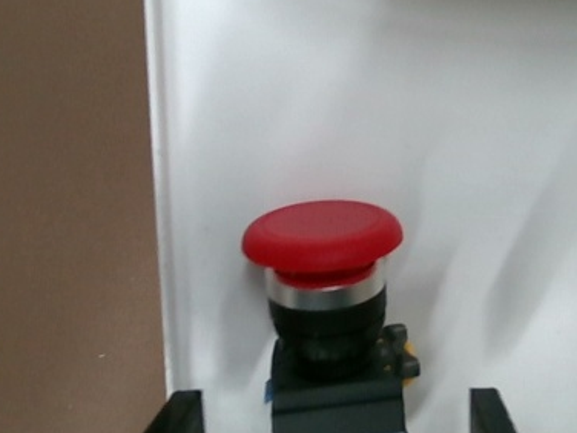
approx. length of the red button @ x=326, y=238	3.6 cm
